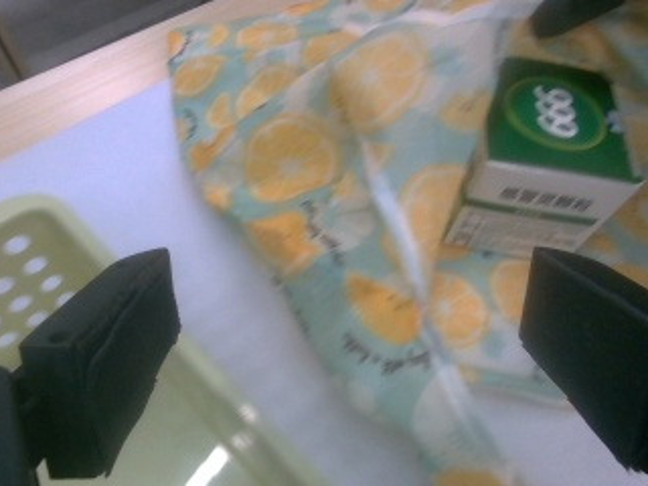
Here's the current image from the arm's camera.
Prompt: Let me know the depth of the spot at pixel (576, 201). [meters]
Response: about 0.230 m

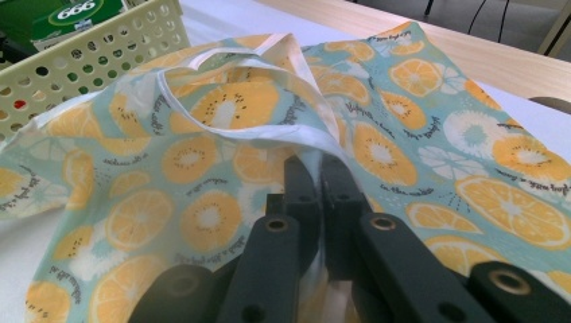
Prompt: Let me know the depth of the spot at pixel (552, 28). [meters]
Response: about 1.077 m

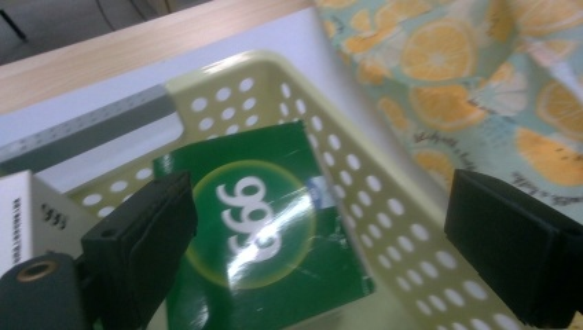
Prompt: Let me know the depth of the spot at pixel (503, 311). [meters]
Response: about 0.099 m

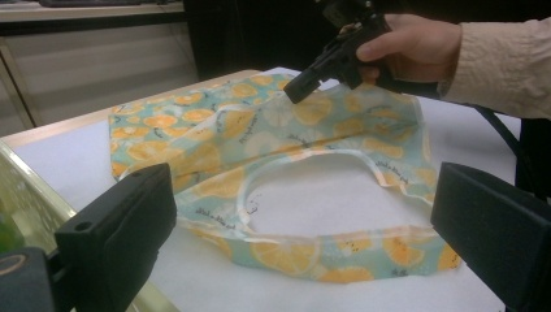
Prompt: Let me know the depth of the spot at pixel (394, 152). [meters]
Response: about 0.345 m

